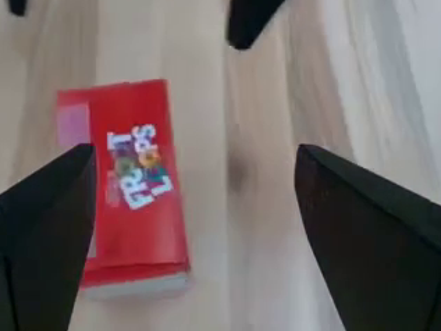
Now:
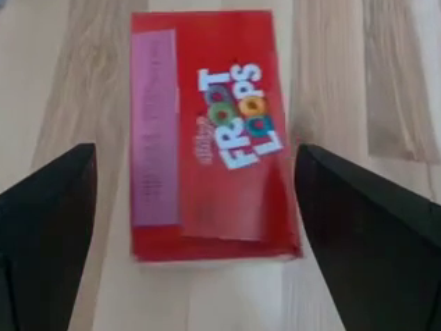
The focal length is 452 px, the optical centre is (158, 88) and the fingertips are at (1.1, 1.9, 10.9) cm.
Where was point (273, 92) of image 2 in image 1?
[166, 145]
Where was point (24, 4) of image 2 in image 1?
out of view
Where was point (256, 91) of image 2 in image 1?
[152, 145]
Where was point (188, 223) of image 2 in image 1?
[103, 255]
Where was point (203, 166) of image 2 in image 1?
[112, 208]
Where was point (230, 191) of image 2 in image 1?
[133, 226]
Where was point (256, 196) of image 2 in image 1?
[154, 229]
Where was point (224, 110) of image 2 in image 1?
[127, 163]
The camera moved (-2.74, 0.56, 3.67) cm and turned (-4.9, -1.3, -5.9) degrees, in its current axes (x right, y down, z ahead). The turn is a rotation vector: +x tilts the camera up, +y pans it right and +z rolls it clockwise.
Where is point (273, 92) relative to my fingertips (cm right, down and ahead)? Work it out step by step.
Same point in image 1: (166, 145)
Lens distortion: small
Without the rotation = (166, 145) rotated by (4.9, 1.3, 5.9) degrees = (172, 107)
Disparity in x = 172 - 273 = -101 px
Pixels from centre = 172 - 158 = 14 px
Depth = (focal length * move right - pixels from centre * move ahead) / disparity = (452 * (-2.74) - 14 * 3.67) / (-101) = (-1238.48 - 51.38) / (-101) = -1289.86 / (-101) = 12.8 cm
Right of the camera = (x - centre x) * depth / focal length = (273 - 158) * 12.8 / 452 = 3.3 cm
Down from the camera = (y - centre y) * depth / focal length = (92 - 88) * 12.8 / 452 = 0.1 cm
From the fingertips = (right, down, depth) - fingertips = (3.3, 0.1, 12.8) - (1.1, 1.9, 10.9) = (2.2, -1.8, 1.9) cm
Is that point where the fingertips would close? no
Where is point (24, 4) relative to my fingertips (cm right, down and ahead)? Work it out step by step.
Same point in image 1: out of view, so can't triangulate
Estimated depth ≈ 28.0 cm
Right of the camera = (x - centre x) * depth / focal length = (24 - 158) * 28.0 / 452 = -8.3 cm
Down from the camera = (y - centre y) * depth / focal length = (4 - 88) * 28.0 / 452 = -5.2 cm
From the fingertips = (right, down, depth) - fingertips = (-8.3, -5.2, 28.0) - (1.1, 1.9, 10.9) = (-9.4, -7.1, 17.1) cm
Is that point where the fingertips would close? no
